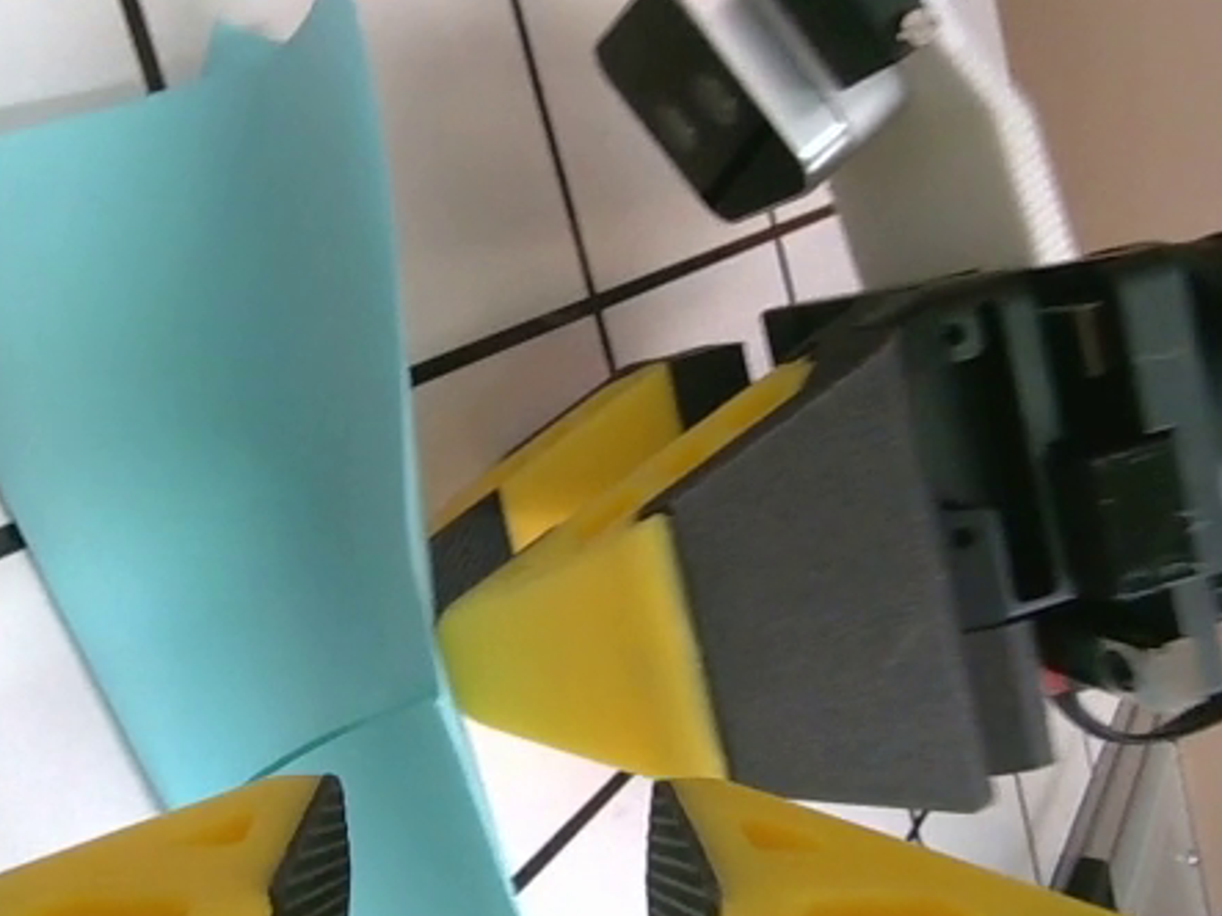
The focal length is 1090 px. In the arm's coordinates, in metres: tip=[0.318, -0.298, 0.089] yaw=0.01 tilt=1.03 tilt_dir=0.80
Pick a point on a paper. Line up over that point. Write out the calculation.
Paper: at (199, 365)
Spot straight below the gripper: (41, 759)
Offset right in the picture ≈ 0.019 m
Offset up in the picture ≈ 0.057 m
Picture right, in the arm's axes = (cos(yaw), sin(yaw)) = (cos(0.01), sin(0.01)) = (1.000, 0.010)
Picture up, in the arm's axes = (-sin(yaw), cos(yaw)) = (-0.010, 1.000)
Move = offset right × picture right + offset up × picture up = 0.019 × (1.000, 0.010) + 0.057 × (-0.010, 1.000) = (0.018, 0.057) m
Goal = tip + move = (0.318, -0.298) + (0.018, 0.057) = (0.336, -0.241) m
Length of the move = √(0.018² + 0.057²) = 0.060 m
Lined up already (within 0.02 m)? 0.060 ≥ 0.02, so no
